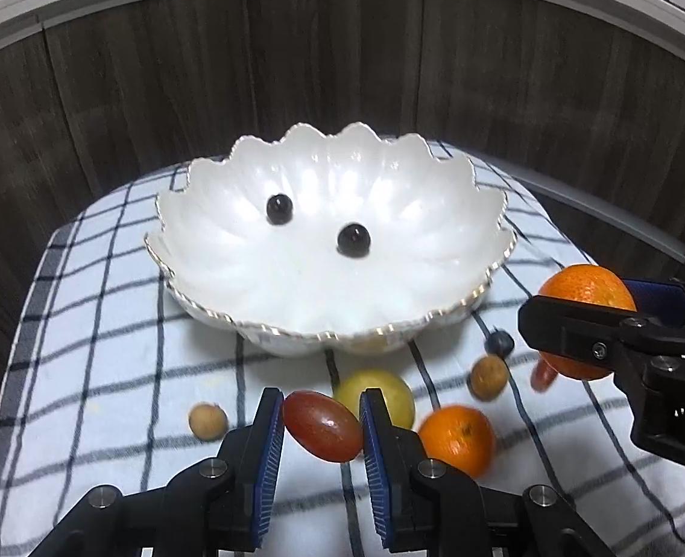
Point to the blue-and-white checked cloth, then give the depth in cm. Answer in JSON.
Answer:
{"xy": [85, 353], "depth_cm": 23.7}

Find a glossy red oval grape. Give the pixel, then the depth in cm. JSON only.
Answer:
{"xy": [323, 426], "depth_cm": 10.7}

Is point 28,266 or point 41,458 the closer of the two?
point 41,458

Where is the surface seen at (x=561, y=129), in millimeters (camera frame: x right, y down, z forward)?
(368, -254, 507)

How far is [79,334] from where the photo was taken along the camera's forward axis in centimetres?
25.0

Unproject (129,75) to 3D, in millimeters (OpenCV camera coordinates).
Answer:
(-346, -348, 479)

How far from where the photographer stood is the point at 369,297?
28.3 cm

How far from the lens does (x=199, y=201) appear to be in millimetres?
316

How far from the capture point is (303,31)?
61.4 centimetres

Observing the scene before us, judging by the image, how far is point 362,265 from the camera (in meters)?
0.310

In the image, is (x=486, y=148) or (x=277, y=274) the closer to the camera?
(x=277, y=274)

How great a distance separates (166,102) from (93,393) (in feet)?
1.851

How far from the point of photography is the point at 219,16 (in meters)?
0.581

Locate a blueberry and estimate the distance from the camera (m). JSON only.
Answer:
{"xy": [499, 343], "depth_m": 0.245}

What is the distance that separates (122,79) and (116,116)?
0.213 ft

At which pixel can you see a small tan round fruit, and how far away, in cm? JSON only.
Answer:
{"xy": [208, 421], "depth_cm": 19.3}

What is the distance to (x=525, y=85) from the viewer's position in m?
0.496

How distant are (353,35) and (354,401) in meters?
0.650

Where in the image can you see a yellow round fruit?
(386, 393)

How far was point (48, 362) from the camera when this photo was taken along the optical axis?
22.6cm

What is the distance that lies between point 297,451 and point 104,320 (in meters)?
0.198

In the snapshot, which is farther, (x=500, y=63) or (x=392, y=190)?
(x=500, y=63)
